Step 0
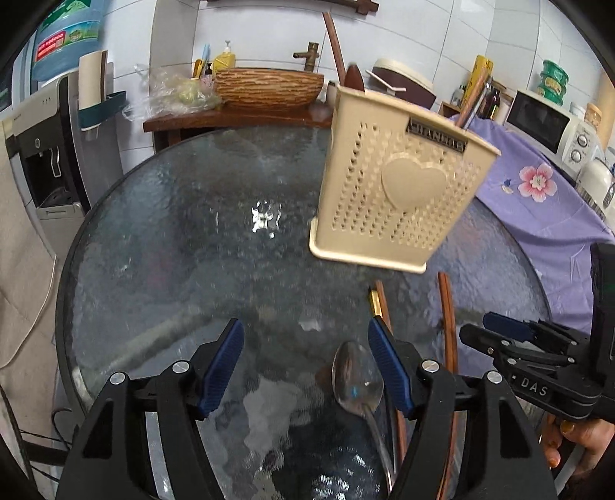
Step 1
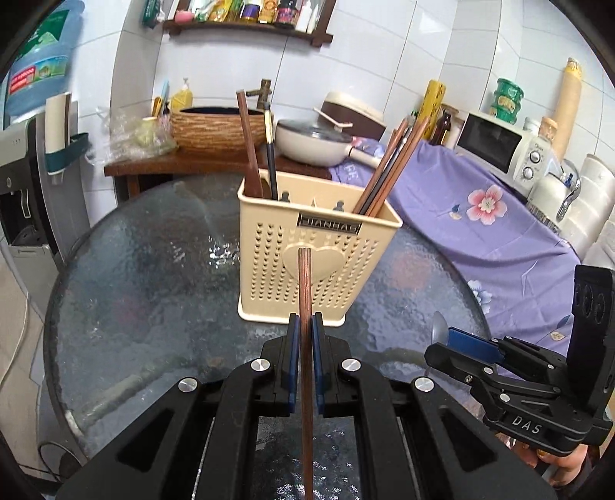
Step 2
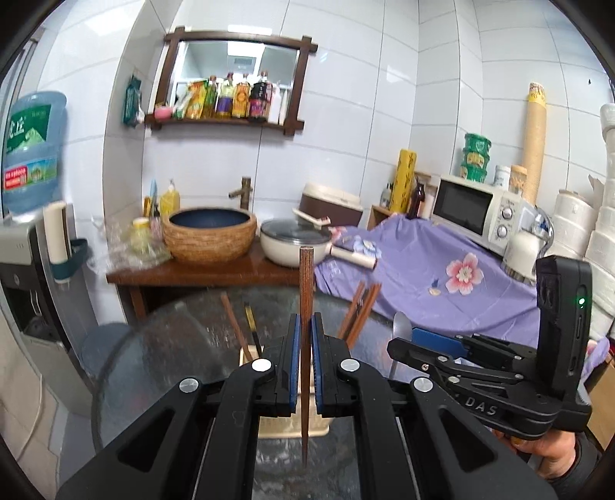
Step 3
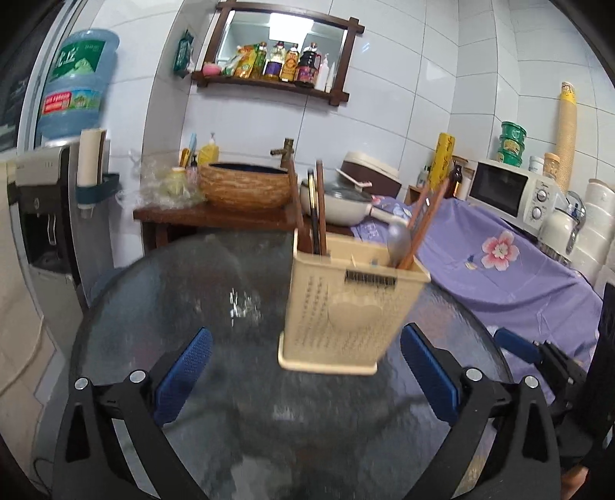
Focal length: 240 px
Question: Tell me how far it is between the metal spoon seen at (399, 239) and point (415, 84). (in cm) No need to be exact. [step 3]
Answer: 134

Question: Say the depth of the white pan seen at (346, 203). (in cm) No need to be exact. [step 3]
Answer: 79

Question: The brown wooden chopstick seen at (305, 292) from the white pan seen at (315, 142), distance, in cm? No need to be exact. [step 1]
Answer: 69

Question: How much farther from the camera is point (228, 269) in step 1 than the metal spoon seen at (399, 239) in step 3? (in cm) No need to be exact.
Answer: 8

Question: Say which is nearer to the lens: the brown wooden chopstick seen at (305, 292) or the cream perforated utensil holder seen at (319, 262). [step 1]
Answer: brown wooden chopstick

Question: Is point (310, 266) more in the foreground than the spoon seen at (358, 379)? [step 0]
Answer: No

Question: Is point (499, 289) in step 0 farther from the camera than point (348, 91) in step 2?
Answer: No

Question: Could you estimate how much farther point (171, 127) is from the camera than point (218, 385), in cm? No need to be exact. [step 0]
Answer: 48

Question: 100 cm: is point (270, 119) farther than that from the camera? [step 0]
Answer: No

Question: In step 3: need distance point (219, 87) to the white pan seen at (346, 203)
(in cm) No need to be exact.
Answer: 86

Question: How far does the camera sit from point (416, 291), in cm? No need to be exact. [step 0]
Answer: 23

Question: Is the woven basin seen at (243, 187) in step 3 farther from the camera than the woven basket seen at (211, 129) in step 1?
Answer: Yes

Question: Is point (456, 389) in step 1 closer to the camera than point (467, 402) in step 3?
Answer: No

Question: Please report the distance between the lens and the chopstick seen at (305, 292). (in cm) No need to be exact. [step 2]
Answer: 11

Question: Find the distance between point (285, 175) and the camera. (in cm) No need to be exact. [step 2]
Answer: 115

